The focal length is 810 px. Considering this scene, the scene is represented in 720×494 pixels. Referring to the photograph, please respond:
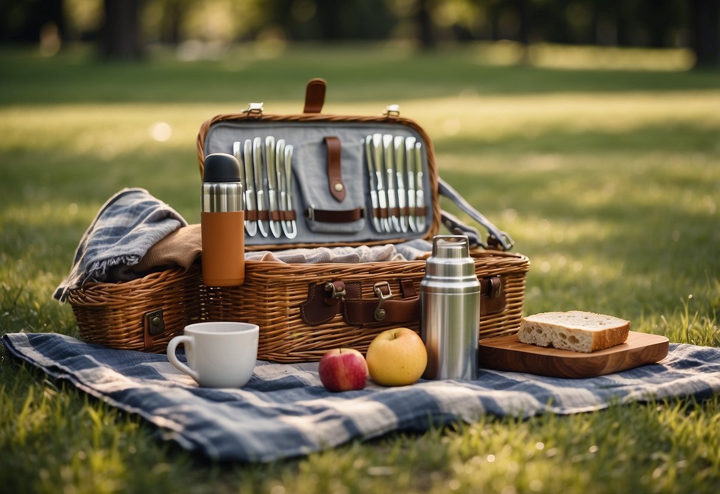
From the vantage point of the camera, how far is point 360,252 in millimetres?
3562

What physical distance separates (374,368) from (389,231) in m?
1.32

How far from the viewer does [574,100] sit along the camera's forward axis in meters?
19.1

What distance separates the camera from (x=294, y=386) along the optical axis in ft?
9.12

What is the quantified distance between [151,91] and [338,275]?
57.7 ft

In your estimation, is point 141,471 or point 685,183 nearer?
point 141,471

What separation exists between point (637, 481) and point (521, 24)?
3782 cm

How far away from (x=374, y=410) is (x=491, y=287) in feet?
3.60

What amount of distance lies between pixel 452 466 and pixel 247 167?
1957mm

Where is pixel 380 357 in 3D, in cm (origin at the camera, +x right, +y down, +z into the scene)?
(7, 37, 273)

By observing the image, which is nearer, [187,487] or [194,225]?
[187,487]

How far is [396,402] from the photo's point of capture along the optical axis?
8.02 feet

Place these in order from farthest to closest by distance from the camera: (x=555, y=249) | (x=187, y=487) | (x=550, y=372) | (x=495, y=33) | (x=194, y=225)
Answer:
(x=495, y=33)
(x=555, y=249)
(x=194, y=225)
(x=550, y=372)
(x=187, y=487)

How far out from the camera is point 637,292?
172 inches

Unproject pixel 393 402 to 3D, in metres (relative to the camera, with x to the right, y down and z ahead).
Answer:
(0.10, 0.47, 2.45)

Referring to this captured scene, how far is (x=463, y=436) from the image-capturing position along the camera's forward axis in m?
2.32

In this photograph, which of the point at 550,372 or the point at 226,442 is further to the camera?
the point at 550,372

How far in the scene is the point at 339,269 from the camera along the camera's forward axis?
121 inches

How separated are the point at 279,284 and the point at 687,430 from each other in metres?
1.45

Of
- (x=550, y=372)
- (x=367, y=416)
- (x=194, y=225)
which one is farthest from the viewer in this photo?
(x=194, y=225)

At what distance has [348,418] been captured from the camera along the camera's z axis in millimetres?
2326

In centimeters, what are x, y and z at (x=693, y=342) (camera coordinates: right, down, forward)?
(142, 41, 345)

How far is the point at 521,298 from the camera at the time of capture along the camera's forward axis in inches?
139
